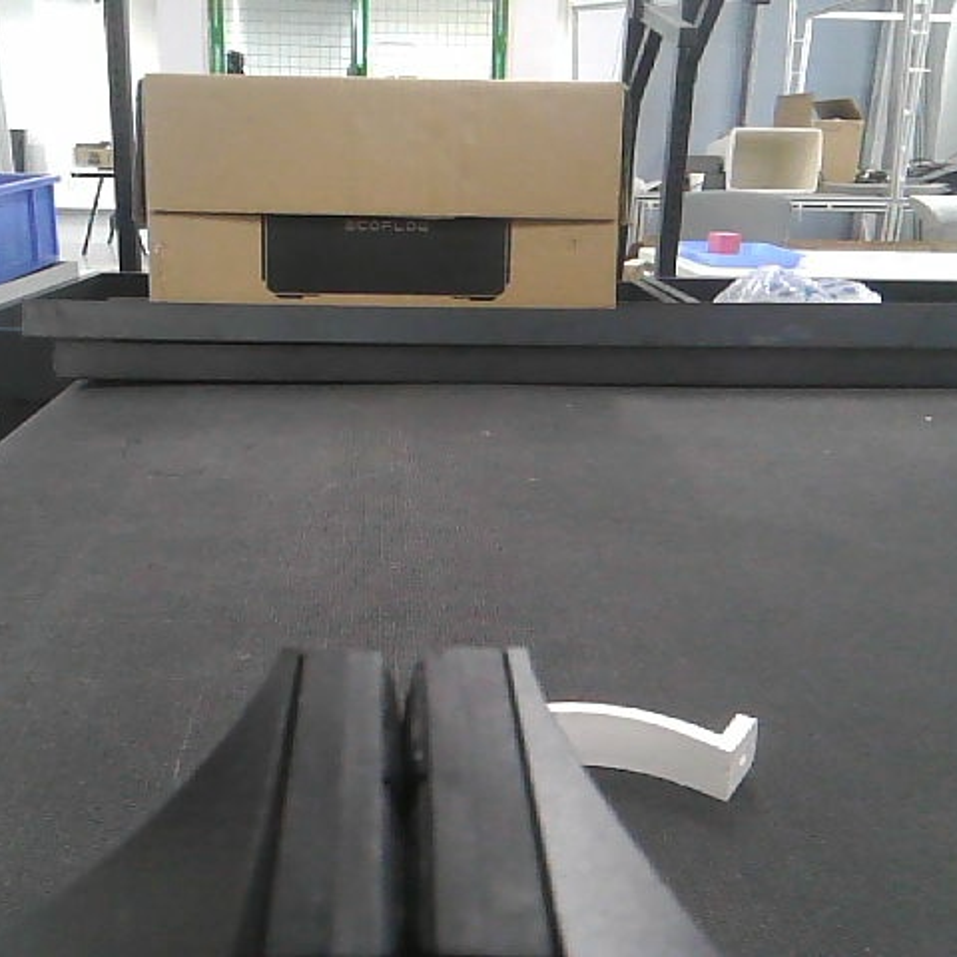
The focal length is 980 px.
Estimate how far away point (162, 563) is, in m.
0.563
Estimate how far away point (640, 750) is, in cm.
37.8
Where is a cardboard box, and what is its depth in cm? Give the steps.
Location: (351, 190)
Opposite edges: (379, 304), (383, 81)
Span in pixels = sqrt((383 - 379)^2 + (304 - 81)^2) = 223 px
Actual span ≈ 20.8 cm
Distance = focal length * actual span / span in pixels = 980 * 20.8 / 223 = 91.4 cm
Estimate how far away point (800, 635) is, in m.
0.484
